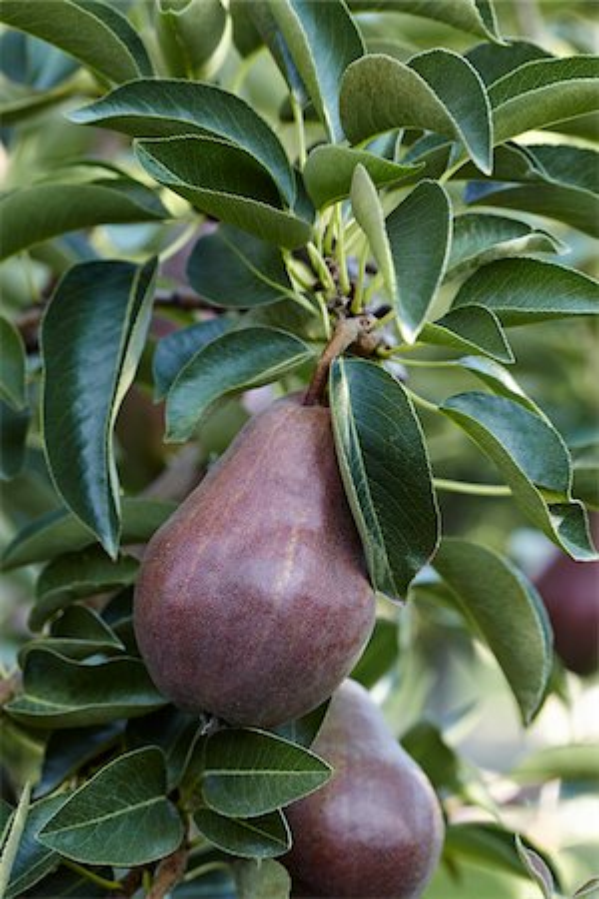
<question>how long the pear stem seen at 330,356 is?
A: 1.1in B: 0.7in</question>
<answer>A: 1.1in</answer>
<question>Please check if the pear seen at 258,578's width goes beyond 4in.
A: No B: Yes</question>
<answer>A: No</answer>
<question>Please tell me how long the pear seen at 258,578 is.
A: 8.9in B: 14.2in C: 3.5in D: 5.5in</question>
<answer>C: 3.5in</answer>
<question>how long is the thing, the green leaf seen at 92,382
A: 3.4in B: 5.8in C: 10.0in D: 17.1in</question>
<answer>A: 3.4in</answer>
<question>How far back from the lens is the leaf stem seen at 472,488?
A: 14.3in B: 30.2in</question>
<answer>B: 30.2in</answer>
